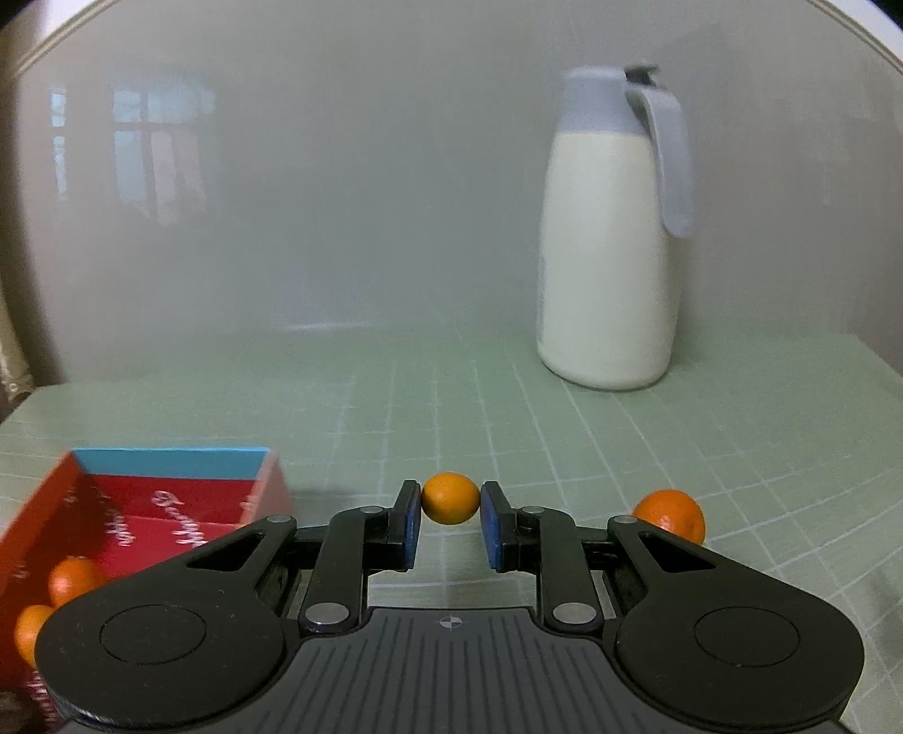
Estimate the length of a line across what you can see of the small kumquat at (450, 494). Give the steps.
Physical size ~ 1.8 cm
Endpoints: (450, 472), (450, 525)
Apparent size = 525 - 472 = 53 px
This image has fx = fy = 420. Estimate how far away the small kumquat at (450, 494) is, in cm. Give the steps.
Distance from the camera = focal length * physical size / apparent size = 420 * 1.8 / 53 = 14.3 cm
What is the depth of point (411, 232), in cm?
40.1
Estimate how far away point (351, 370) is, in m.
0.400
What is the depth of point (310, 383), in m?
0.383
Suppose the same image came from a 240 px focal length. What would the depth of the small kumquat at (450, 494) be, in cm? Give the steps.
Distance from the camera = focal length * physical size / apparent size = 240 * 1.8 / 53 = 8.2 cm
